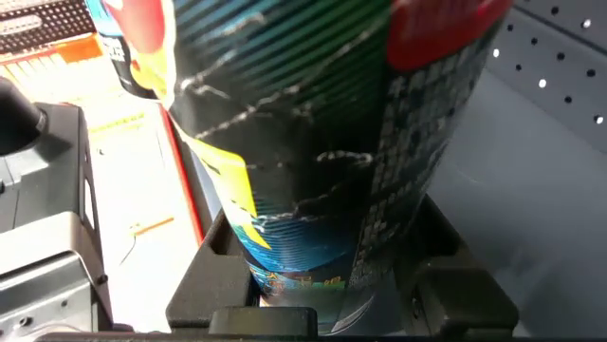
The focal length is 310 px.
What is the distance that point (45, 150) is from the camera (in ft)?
1.372

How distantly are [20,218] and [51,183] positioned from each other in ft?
0.169

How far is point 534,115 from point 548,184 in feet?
0.258

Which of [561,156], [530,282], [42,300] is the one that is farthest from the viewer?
[42,300]

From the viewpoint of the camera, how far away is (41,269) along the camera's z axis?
0.315m

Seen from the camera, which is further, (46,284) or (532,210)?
(46,284)

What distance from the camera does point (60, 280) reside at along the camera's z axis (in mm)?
319

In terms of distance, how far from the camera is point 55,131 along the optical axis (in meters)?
0.442

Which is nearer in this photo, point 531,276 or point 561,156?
point 531,276

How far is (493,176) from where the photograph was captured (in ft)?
0.766

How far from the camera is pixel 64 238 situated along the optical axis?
322 mm

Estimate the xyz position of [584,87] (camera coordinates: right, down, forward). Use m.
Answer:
(0.218, -0.065, 0.240)

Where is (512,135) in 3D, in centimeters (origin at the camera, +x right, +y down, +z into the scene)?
(17.5, -3.0, 25.9)

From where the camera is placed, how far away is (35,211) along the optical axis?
355mm

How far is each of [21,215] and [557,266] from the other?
508 mm

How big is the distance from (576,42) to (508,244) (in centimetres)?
17.0

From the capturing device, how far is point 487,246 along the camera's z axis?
7.83 inches

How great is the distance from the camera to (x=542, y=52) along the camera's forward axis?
0.262 metres

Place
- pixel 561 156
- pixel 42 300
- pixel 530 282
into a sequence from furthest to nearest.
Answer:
pixel 42 300, pixel 561 156, pixel 530 282

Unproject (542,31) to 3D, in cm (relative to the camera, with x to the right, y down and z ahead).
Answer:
(20.0, -11.7, 25.9)

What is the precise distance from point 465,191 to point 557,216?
0.060 m

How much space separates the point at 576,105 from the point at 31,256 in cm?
52.1
